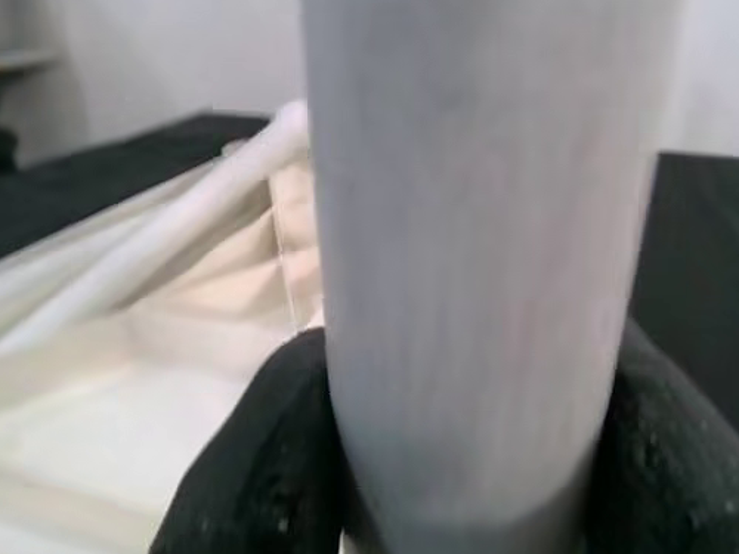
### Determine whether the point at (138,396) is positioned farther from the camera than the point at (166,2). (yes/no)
no

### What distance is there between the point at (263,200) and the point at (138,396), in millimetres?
roughly 201 mm

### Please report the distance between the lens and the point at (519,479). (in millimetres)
roughly 62 mm

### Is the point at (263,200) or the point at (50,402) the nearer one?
the point at (50,402)

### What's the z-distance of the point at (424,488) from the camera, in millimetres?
roughly 63 mm

